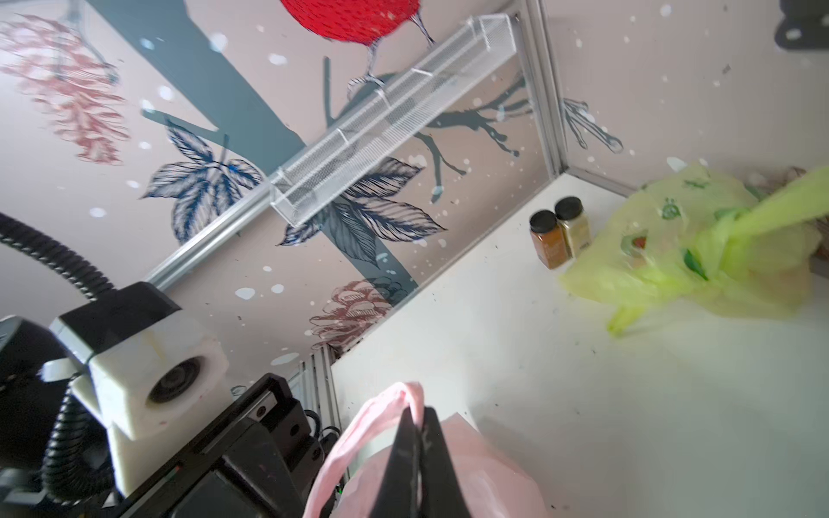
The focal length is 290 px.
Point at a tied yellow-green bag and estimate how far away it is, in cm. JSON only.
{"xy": [692, 238], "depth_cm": 28.3}
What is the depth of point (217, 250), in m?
0.549
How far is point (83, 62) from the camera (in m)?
0.379
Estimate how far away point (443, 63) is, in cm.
48.9
